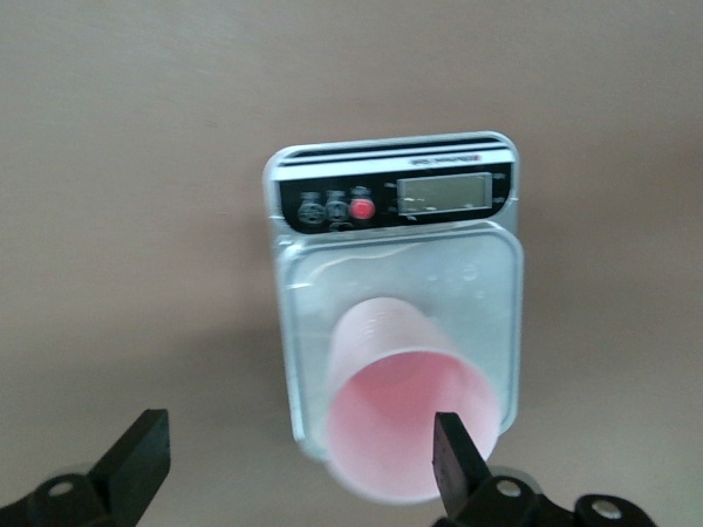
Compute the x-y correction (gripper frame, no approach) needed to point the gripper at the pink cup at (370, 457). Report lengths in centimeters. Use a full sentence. In the tool frame, pointing the fingers straight at the pink cup at (370, 457) calls for a shift of 2.9 centimetres right and 3.9 centimetres down.
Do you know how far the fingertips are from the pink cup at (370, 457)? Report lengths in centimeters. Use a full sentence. The gap from the gripper tips to the pink cup is around 6.6 centimetres.
